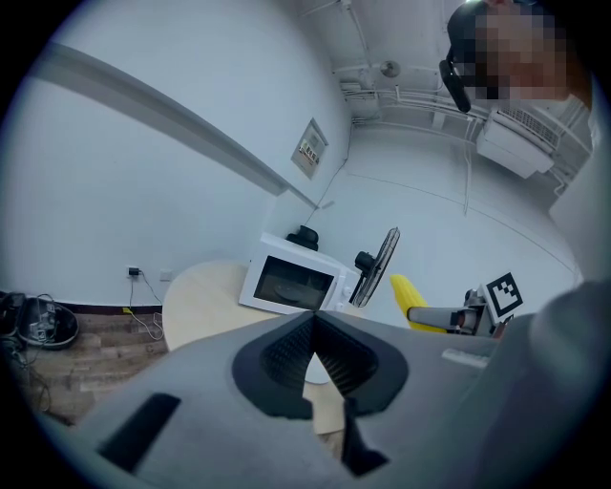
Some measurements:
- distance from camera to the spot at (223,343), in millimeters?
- It's about 60 mm away.
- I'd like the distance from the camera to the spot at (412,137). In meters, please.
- Estimated at 1.484 m.
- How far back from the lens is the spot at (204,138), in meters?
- That's 0.743 m.
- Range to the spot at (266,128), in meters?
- Somewhere near 0.938 m.
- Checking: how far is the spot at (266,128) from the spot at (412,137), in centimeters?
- Somewhere around 195.6 cm.
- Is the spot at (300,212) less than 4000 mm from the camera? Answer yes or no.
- yes
